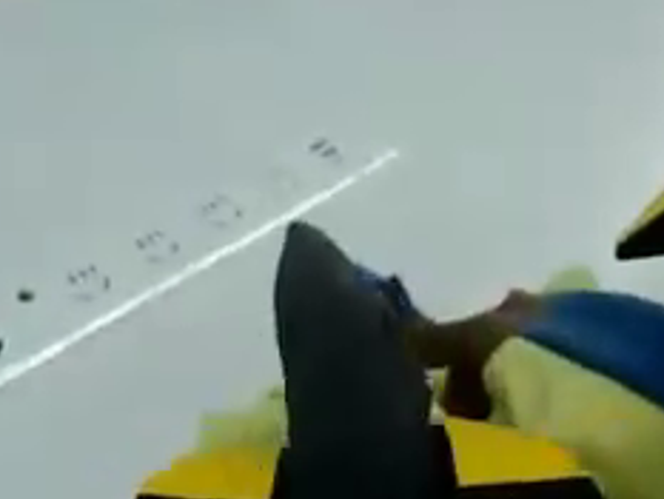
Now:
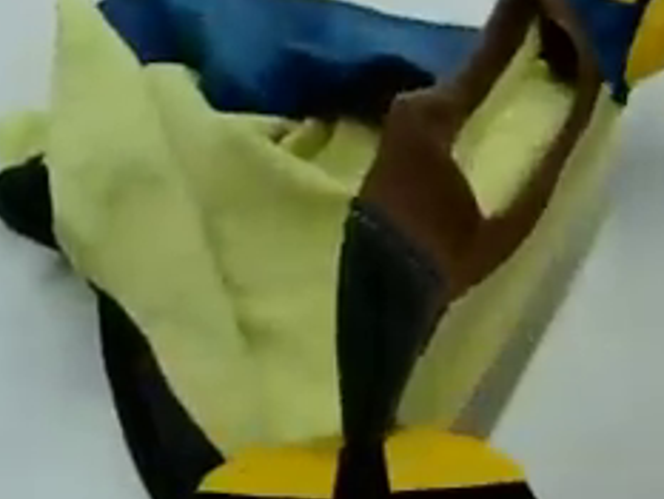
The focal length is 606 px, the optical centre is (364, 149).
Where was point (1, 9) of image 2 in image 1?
[208, 361]
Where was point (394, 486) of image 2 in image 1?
on the gripper
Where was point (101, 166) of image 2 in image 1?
out of view
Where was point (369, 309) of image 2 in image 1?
moved
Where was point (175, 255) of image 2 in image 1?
out of view
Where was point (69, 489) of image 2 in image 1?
out of view
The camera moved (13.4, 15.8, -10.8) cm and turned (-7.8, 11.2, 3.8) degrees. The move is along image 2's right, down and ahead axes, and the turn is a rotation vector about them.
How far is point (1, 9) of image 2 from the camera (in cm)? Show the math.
Match in image 1: (208, 361)
Lens distortion: too large to triangulate
Estimated depth: about 34.6 cm
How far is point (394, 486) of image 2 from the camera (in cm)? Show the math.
Match in image 1: it moves with the camera, so can't triangulate
Estimated depth: about 8.1 cm
